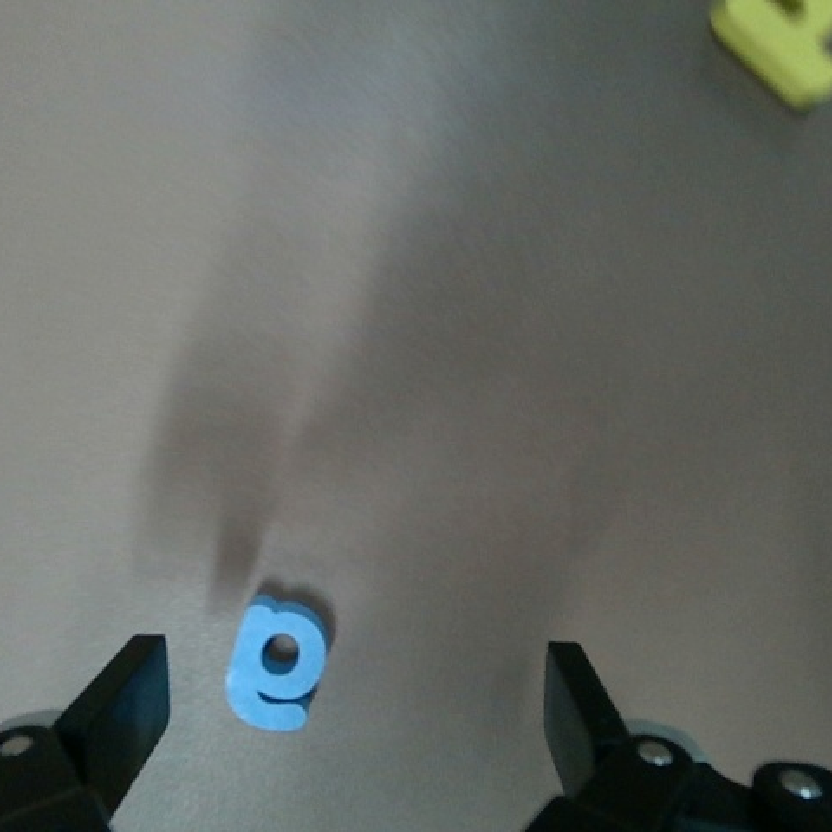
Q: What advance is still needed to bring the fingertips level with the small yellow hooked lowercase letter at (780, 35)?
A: 9 mm
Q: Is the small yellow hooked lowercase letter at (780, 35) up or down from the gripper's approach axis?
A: up
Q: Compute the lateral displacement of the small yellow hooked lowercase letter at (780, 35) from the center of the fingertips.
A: right: 102 mm
